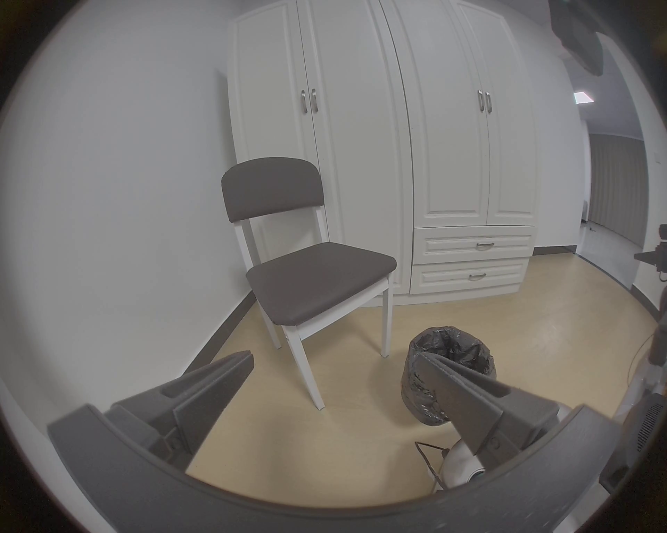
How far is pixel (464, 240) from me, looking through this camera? That's 75.8 cm.
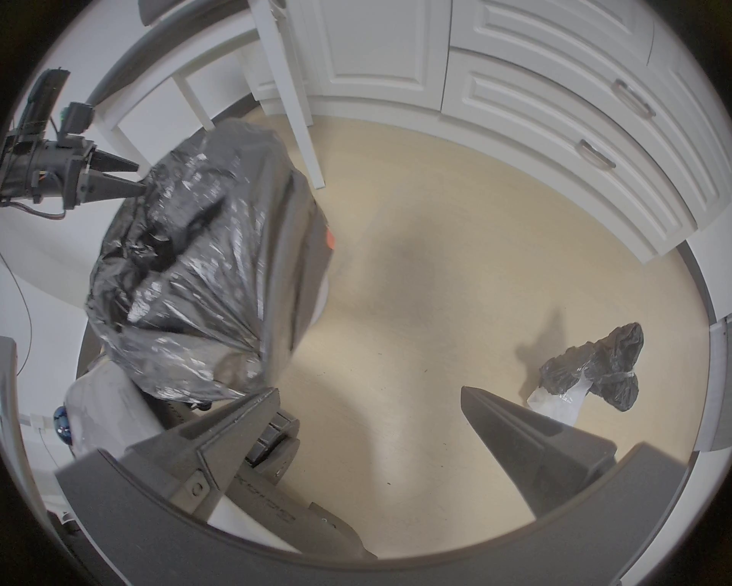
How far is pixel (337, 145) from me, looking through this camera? That's 48.7 cm.
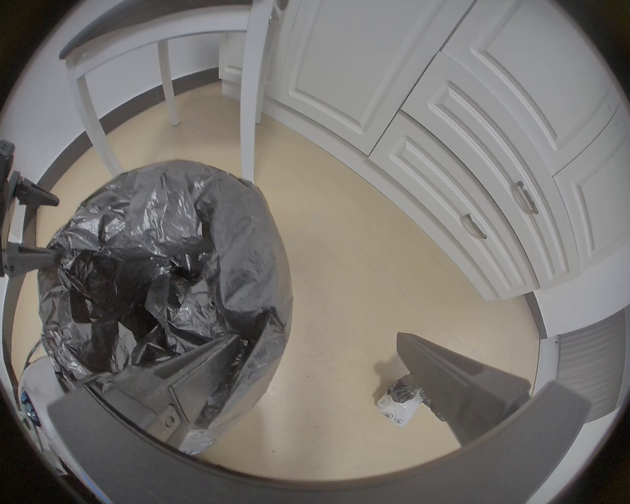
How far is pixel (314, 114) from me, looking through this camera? That's 47.5 cm.
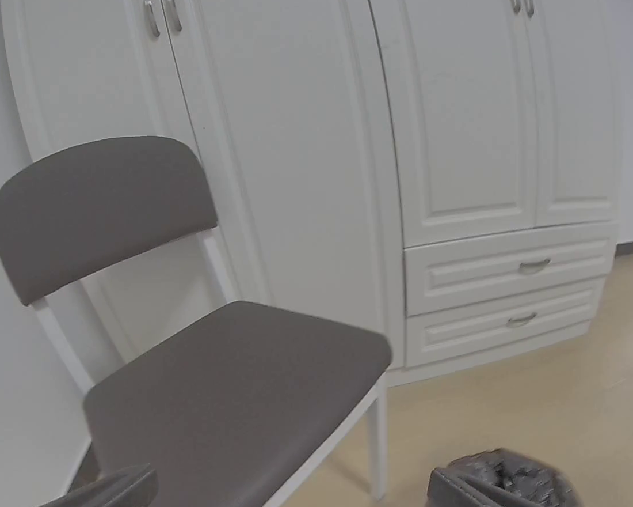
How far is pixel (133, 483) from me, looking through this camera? That's 5.9 cm.
